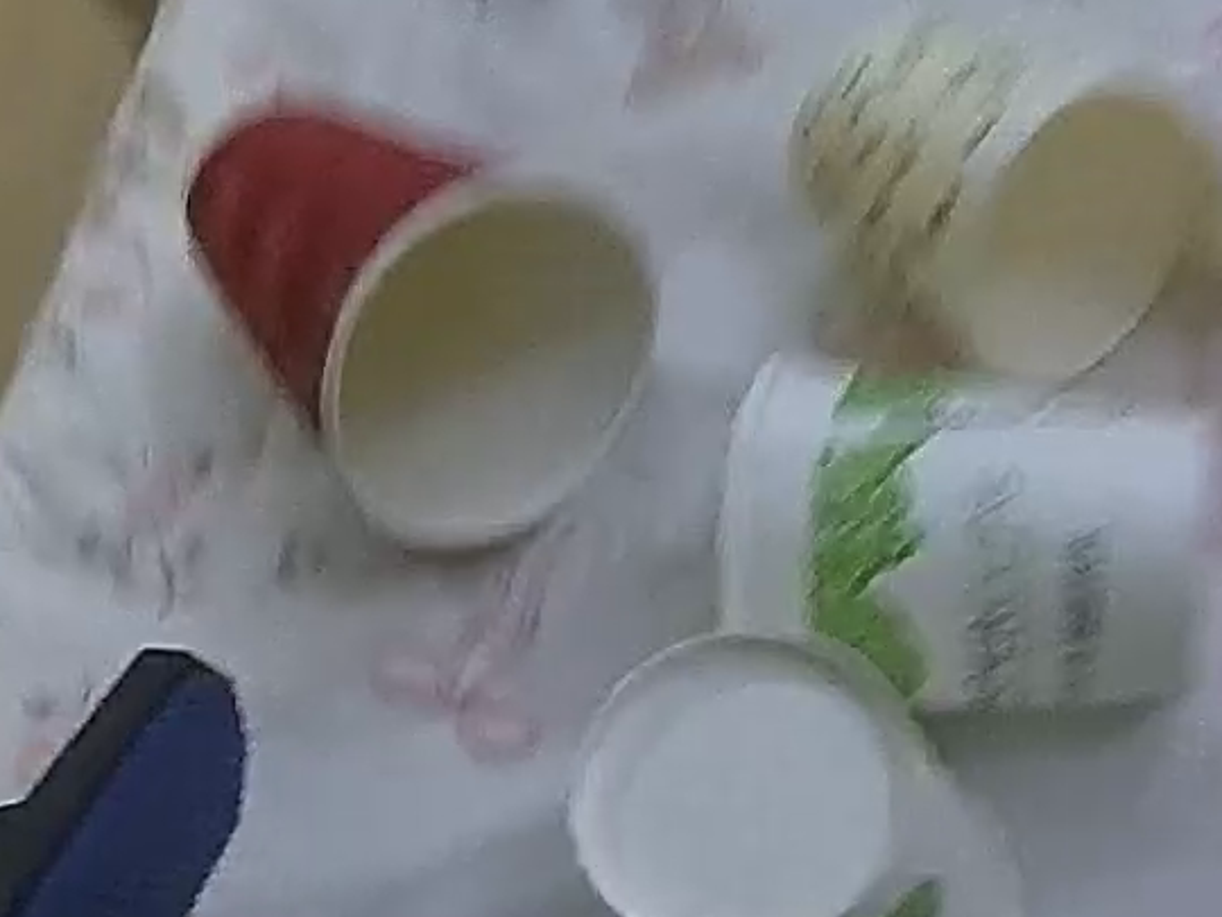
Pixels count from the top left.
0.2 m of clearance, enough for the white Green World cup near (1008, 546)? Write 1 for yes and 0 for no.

1

